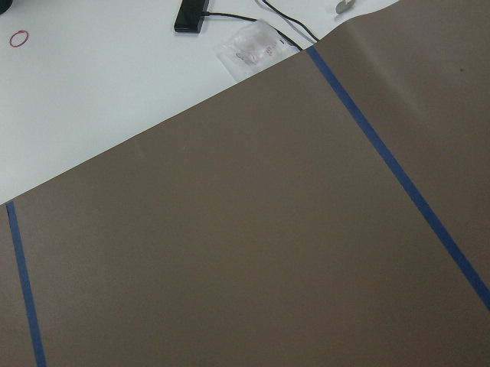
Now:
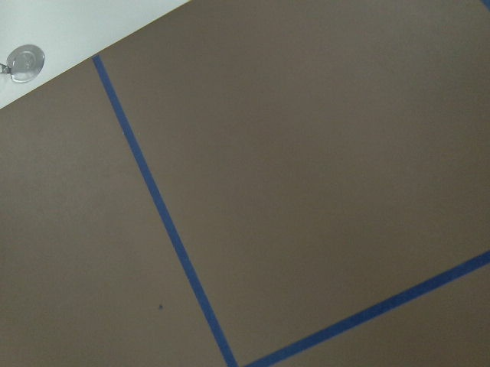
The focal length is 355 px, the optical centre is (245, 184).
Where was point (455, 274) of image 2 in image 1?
out of view
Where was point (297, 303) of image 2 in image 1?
out of view
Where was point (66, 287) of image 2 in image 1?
out of view
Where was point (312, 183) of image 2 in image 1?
out of view
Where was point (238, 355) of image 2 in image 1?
out of view
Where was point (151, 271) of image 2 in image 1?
out of view
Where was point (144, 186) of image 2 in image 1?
out of view
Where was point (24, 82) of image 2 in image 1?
out of view
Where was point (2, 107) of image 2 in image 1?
out of view
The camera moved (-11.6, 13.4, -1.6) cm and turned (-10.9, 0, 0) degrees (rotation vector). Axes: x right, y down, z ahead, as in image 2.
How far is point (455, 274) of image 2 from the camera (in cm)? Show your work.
Same point in image 1: out of view, so can't triangulate
Estimated depth ≈ 32.8 cm
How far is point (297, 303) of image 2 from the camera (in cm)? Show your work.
Same point in image 1: out of view, so can't triangulate
Estimated depth ≈ 34.9 cm
